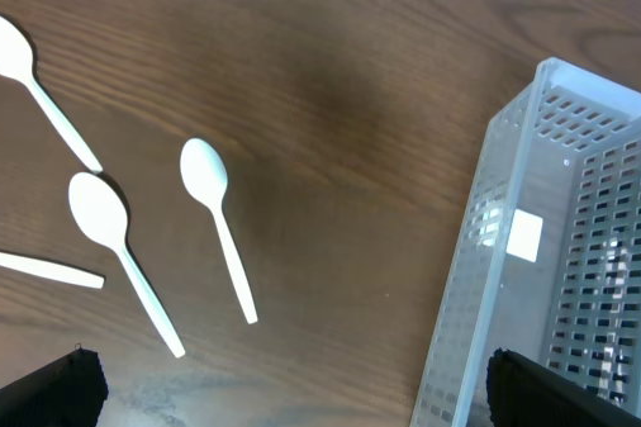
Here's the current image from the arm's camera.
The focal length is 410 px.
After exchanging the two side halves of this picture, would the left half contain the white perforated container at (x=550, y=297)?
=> yes
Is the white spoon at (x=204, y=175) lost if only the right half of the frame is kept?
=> yes
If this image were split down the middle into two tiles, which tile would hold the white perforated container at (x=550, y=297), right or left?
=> right
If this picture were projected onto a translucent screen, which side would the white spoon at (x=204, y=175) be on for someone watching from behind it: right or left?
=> right
